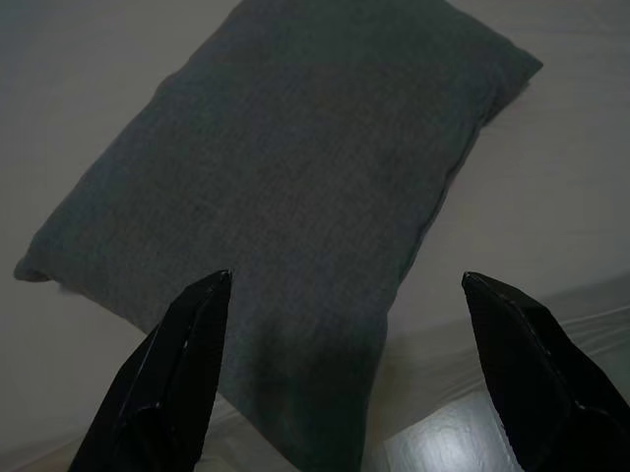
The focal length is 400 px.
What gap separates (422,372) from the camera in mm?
299

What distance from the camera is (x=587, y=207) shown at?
12.65 inches

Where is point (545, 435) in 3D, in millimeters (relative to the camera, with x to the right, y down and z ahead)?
(44, 40, 76)

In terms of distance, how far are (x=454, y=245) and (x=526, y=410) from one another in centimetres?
24.3

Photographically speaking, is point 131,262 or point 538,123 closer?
point 131,262

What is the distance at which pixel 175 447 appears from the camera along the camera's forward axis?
0.231ft

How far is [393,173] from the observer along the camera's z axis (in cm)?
25.6

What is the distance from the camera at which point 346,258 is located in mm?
231

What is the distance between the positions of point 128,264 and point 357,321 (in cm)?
14.0

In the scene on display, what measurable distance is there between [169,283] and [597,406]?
211 millimetres

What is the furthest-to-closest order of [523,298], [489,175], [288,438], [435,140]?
1. [489,175]
2. [435,140]
3. [288,438]
4. [523,298]

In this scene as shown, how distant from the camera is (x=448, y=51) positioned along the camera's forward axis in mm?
308

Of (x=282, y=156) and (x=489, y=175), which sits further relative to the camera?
(x=489, y=175)

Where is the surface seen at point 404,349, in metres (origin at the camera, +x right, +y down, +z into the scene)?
(0.065, 0.088, 0.289)

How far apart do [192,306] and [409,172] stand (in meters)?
0.201

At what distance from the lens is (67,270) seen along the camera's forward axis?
25.8 centimetres

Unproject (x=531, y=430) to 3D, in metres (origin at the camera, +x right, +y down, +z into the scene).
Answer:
(0.044, 0.041, 0.080)

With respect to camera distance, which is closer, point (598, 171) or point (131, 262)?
point (131, 262)

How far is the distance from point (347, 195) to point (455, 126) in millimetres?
109

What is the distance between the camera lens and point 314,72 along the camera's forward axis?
0.925ft

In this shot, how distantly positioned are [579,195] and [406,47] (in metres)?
0.187

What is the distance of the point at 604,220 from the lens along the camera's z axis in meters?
0.315

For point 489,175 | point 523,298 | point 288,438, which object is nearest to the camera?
point 523,298
